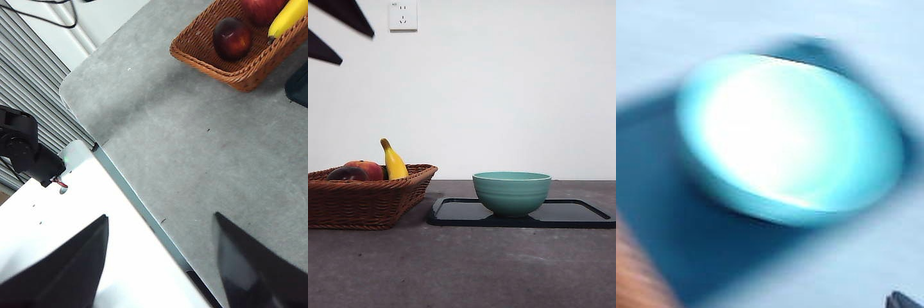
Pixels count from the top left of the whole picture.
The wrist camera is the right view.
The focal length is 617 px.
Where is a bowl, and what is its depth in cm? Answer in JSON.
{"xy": [793, 141], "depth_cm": 43.0}
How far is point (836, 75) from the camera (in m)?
0.530
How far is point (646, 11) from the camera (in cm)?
51.9
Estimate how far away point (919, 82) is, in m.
0.555
